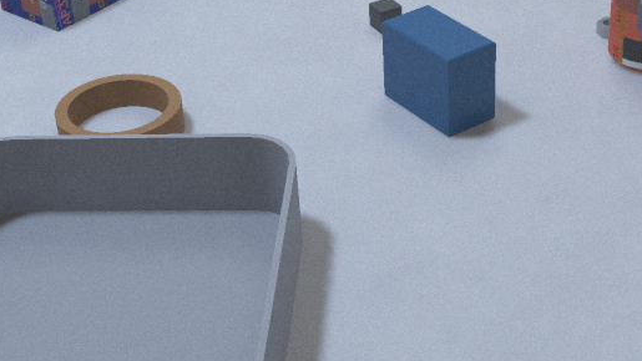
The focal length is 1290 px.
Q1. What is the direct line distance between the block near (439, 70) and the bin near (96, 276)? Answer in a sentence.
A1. The straight-line distance between the block near (439, 70) and the bin near (96, 276) is 28.3 centimetres.

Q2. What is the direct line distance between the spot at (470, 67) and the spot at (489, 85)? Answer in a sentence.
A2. The straight-line distance between the spot at (470, 67) and the spot at (489, 85) is 2.7 centimetres.

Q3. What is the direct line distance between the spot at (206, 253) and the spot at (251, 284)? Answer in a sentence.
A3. The straight-line distance between the spot at (206, 253) and the spot at (251, 284) is 4.6 centimetres.

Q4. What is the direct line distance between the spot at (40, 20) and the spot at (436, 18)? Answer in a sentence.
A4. The straight-line distance between the spot at (40, 20) and the spot at (436, 18) is 37.4 centimetres.

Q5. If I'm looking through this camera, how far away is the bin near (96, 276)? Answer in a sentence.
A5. The camera is separated from the bin near (96, 276) by 82.5 centimetres.

